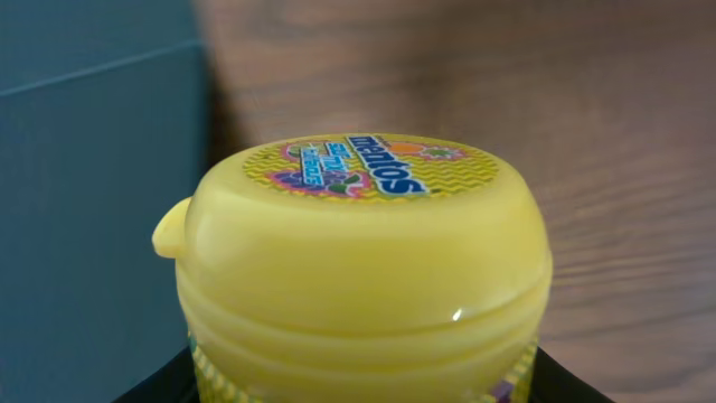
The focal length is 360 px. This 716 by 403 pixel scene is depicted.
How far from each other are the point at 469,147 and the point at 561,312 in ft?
0.334

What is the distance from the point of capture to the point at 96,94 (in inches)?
8.04

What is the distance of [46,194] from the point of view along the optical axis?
197 mm

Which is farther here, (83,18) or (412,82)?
(83,18)

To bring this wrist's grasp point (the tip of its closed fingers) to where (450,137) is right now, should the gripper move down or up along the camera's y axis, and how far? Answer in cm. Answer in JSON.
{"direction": "up", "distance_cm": 6.7}

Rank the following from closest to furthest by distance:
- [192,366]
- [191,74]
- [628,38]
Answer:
[192,366] < [628,38] < [191,74]

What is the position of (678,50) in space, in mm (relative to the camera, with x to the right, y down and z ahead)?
(147, -68, 164)

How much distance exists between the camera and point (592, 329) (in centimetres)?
19.1

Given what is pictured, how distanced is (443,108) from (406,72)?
0.026m

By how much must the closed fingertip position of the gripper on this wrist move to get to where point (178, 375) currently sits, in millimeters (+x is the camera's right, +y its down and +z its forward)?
(-30, -5, -33)

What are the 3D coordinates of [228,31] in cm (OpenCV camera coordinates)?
(-6.8, -9.1, 19.6)

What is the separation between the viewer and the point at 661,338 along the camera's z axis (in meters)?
0.186

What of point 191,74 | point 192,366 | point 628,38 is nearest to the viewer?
point 192,366

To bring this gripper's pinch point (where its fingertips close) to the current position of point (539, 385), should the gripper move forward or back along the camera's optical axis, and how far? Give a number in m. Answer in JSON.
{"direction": "back", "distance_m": 0.036}

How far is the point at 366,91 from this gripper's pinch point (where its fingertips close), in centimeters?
13.2

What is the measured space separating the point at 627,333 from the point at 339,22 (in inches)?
8.68

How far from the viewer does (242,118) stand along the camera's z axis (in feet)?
0.667

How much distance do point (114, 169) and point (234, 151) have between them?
6.1 centimetres

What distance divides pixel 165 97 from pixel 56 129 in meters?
0.071

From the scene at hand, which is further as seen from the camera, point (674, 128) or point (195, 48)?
point (195, 48)

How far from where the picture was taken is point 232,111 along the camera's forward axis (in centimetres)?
20.4

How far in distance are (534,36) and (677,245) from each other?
12.5cm

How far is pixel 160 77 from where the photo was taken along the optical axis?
197mm

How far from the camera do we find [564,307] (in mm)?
191

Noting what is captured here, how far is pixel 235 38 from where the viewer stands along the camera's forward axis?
0.196 m

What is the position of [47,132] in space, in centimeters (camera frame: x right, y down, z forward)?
(-17.6, -3.8, 20.6)

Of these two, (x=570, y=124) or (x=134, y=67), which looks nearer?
(x=570, y=124)
